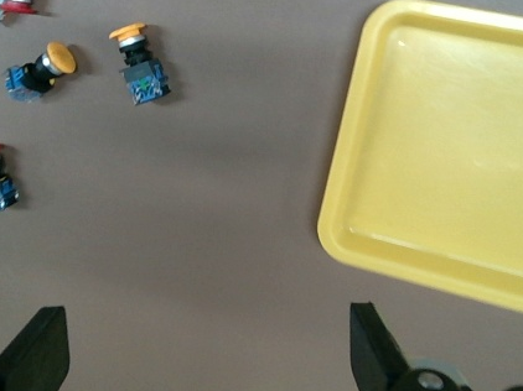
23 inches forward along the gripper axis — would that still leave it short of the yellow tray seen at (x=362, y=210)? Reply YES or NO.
NO
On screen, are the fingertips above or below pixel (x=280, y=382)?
above
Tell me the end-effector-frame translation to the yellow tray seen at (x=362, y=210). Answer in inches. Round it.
right by 6 inches / down by 2 inches / forward by 13 inches
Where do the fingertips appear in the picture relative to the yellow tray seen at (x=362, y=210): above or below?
below
